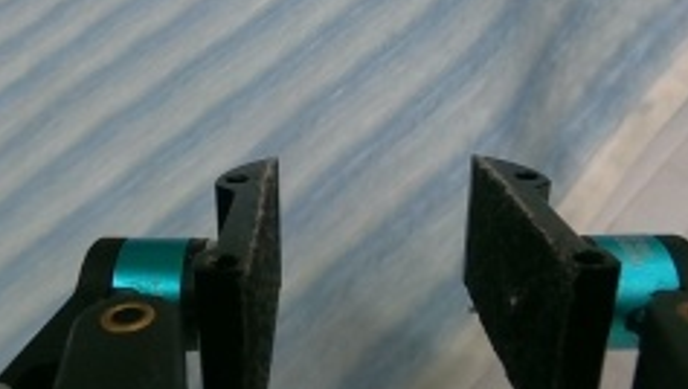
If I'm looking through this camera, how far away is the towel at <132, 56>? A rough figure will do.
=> 0.19 metres
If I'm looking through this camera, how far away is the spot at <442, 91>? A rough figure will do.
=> 0.17 metres
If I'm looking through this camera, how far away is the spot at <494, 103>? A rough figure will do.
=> 0.16 metres
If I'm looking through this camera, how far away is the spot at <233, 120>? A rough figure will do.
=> 0.17 metres
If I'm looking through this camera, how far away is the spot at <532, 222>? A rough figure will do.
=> 0.08 metres
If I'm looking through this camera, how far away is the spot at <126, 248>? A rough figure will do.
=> 0.08 metres
